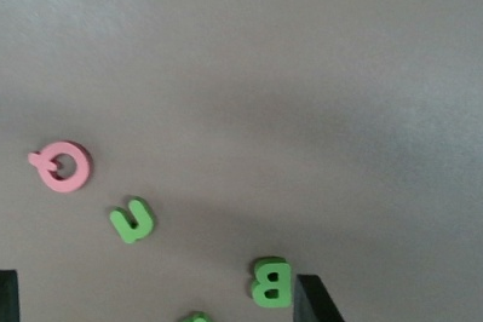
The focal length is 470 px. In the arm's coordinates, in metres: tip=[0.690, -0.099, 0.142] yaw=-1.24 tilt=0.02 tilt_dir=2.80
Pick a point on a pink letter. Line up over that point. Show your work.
Pink letter: pixel (63, 166)
Going straight down, the gripper lands at: (174, 190)
Gap right in the picture ≈ -0.072 m
Gap up in the picture ≈ 0.017 m
Picture right, in the arm's axes = (cos(yaw), sin(yaw)) = (cos(-1.24), sin(-1.24)) = (0.325, -0.946)
Picture up, in the arm's axes = (-sin(yaw), cos(yaw)) = (0.946, 0.325)
Move = gap right × picture right + gap up × picture up = -0.072 × (0.325, -0.946) + 0.017 × (0.946, 0.325) = (-0.007, 0.074) m
New position = tip + move = (0.690, -0.099) + (-0.007, 0.074) = (0.683, -0.025) m
Distance to move = √((-0.007)² + 0.074²) = 0.074 m
Already lined up (within 0.02 m)? 0.074 ≥ 0.02, so no
